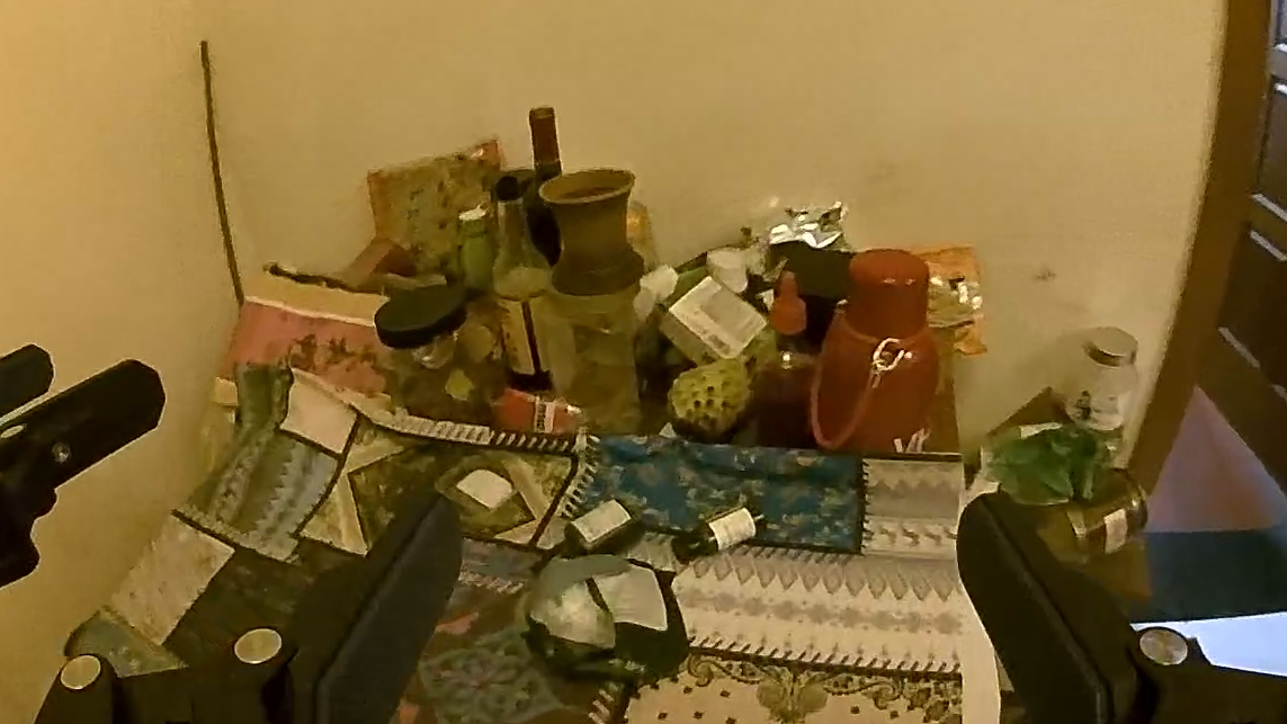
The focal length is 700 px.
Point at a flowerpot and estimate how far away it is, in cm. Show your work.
Pixel: (589, 203)
Edge pixels: (586, 170), (598, 294)
Span in the image = √((598 − 586)² + (294 − 170)²) = 125 px
True span ≈ 11.5 cm
Depth = focal length × true span / span in the image = 700 × 11.5 / 125 = 64.4 cm
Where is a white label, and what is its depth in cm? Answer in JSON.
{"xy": [733, 528], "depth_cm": 53.7}
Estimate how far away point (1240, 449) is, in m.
1.491
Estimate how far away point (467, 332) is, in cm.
67.1
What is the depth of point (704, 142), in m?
0.837
